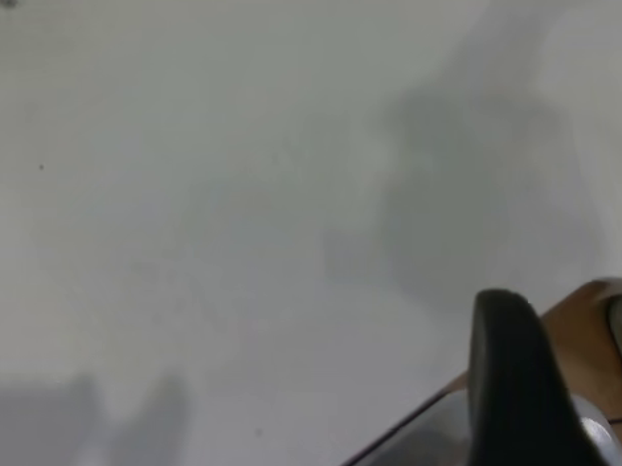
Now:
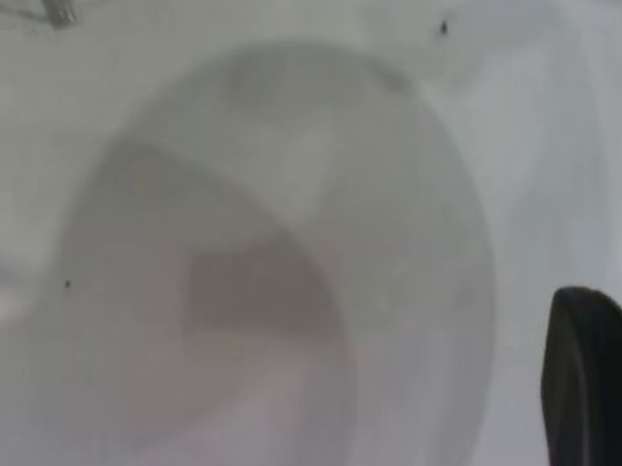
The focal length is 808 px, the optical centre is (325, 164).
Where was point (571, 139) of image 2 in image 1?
[365, 111]
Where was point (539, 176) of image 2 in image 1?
[345, 139]
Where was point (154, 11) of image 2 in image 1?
[51, 80]
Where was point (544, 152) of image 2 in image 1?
[346, 122]
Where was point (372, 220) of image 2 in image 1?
[225, 185]
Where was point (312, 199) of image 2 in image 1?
[180, 177]
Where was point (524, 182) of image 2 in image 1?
[334, 144]
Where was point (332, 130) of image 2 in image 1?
[186, 132]
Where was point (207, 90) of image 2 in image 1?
[94, 121]
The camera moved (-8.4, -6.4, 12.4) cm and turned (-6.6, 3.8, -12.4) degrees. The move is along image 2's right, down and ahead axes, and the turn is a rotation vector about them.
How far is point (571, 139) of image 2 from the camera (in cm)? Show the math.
Same point in image 1: (365, 111)
Lens distortion: small
With the camera's turn undone = (365, 111) rotated by (6.6, -3.8, 12.4) degrees = (333, 21)
Shift in x = 333 - 571 = -238 px
Pixels from centre = 333 - 325 = 8 px
Depth = (focal length * move right - pixels from centre * move ahead) / shift = (808 * (-8.4) - 8 * 12.4) / (-238) = (-6787.2 - 99.2) / (-238) = -6886.4 / (-238) = 28.9 cm
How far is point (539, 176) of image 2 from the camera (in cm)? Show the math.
Same point in image 1: (345, 139)
Lens distortion: small
With the camera's turn undone = (345, 139) rotated by (6.6, -3.8, 12.4) degrees = (307, 45)
Shift in x = 307 - 539 = -232 px
Pixels from centre = 307 - 325 = -18 px
Depth = (focal length * move right - pixels from centre * move ahead) / shift = (808 * (-8.4) - (-18) * 12.4) / (-232) = (-6787.2 - (-223.2)) / (-232) = -6564 / (-232) = 28.3 cm
